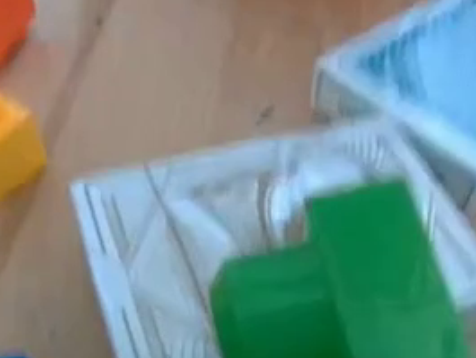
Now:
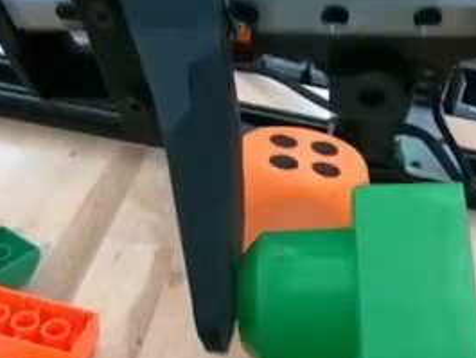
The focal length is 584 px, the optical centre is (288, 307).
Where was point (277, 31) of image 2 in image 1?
moved
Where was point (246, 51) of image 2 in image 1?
moved
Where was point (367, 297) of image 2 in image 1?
moved
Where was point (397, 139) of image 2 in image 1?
out of view
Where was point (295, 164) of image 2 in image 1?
out of view
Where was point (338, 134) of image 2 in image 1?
out of view
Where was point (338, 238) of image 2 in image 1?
moved
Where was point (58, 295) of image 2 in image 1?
out of view
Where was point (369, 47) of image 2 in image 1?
moved
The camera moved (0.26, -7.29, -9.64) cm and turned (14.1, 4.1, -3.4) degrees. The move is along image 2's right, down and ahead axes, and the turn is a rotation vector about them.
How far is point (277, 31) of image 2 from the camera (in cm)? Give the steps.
In image 1: it moved, so can't triangulate
Depth by eye ≈ 13.0 cm
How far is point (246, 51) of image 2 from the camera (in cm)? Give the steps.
In image 1: it moved, so can't triangulate
Depth by eye ≈ 13.8 cm
